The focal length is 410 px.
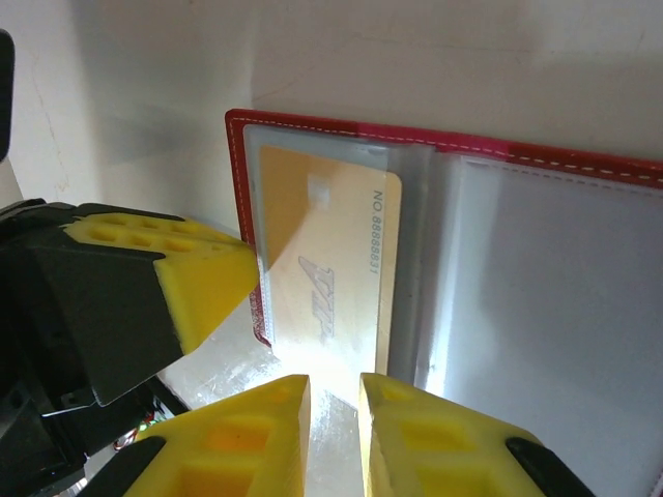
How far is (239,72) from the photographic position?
14.5 cm

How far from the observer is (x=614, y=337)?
3.24 inches

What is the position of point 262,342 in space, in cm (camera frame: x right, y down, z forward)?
(-3.3, 4.7, 20.3)

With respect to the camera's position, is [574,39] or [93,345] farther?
[93,345]

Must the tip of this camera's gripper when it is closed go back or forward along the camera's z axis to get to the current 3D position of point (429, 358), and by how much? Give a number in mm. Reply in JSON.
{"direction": "forward", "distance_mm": 25}

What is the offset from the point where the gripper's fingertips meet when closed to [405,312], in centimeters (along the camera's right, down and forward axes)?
(2.1, -1.5, 2.4)

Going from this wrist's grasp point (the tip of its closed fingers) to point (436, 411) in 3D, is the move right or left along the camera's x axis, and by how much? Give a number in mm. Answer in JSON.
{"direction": "right", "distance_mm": 18}

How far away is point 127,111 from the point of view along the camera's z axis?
219 millimetres

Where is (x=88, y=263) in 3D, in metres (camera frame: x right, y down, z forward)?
(-0.072, 0.004, 0.121)

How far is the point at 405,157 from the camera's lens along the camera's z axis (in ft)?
0.335

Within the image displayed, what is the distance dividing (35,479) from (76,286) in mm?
285

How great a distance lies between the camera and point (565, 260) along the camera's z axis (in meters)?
0.085

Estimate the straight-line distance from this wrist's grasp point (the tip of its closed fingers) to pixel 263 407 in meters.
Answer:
0.025

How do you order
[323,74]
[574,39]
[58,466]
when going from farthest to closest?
1. [58,466]
2. [323,74]
3. [574,39]

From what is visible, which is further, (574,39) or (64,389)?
(64,389)

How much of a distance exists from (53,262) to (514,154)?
0.128 m

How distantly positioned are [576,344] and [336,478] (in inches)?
6.12

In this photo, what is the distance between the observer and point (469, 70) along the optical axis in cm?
9.1

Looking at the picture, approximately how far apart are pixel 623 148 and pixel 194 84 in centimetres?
15.1

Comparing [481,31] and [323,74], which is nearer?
[481,31]

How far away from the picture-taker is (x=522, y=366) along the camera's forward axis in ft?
0.325

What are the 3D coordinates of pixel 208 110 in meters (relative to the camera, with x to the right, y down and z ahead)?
(-0.049, -0.056, 0.165)

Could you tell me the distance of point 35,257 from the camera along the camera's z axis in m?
0.120

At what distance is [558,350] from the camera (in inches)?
3.60

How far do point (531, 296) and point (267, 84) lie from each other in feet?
0.342

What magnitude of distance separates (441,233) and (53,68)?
0.304m

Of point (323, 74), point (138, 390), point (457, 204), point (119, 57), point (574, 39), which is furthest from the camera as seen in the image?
point (138, 390)
